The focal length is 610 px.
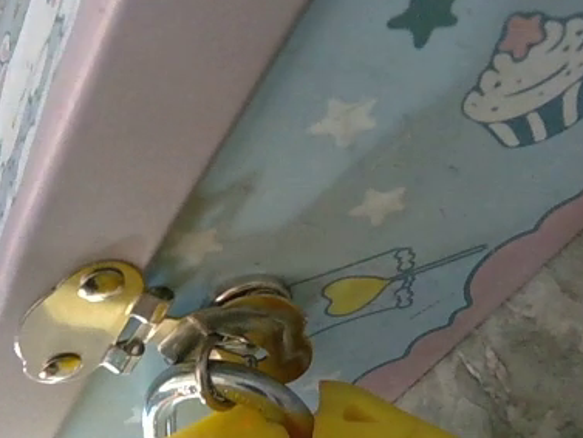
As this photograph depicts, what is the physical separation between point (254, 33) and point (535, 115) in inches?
1.37

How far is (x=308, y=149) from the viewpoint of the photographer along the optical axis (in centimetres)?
6.4

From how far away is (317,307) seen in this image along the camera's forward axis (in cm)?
8.6

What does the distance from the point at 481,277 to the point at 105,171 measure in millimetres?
59

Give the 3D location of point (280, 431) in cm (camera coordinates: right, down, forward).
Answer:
(-0.1, 2.7, 7.9)

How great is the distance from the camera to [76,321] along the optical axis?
2.70 inches

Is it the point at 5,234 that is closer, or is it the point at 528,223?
the point at 5,234

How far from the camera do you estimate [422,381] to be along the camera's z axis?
0.11 meters

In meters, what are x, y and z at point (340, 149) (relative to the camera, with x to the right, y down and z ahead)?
(0.005, -0.008, 0.065)

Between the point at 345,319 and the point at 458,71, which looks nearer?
the point at 458,71

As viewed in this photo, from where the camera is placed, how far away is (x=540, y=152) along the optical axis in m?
0.07

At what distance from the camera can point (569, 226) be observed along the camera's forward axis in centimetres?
8.8

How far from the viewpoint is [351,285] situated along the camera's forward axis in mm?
83

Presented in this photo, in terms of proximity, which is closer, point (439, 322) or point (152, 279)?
point (152, 279)

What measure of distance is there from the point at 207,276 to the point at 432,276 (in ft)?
0.11

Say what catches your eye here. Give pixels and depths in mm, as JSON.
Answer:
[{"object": "light-blue cartoon tin", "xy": [446, 54], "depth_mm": 59}, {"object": "brass hasp", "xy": [98, 314], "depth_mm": 69}]

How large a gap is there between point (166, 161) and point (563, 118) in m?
0.04

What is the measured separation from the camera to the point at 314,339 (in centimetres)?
9.3
